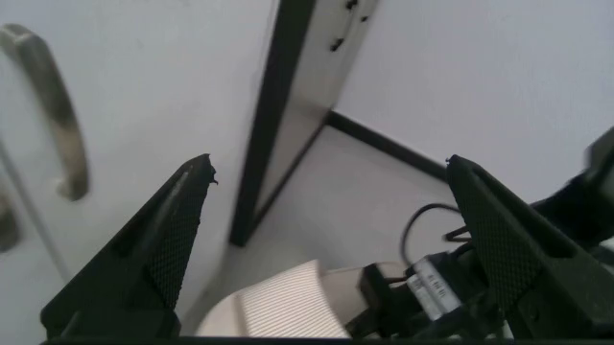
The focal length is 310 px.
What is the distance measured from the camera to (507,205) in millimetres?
94

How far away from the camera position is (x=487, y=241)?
9.8 centimetres

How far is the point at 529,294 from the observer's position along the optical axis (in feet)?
0.256

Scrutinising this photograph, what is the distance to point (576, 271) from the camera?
72mm

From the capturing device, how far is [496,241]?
0.092m

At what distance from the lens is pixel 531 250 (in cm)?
7.8

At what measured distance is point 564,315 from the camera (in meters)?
0.068

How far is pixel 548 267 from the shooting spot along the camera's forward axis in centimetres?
7.3

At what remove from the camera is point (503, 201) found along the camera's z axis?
0.314ft
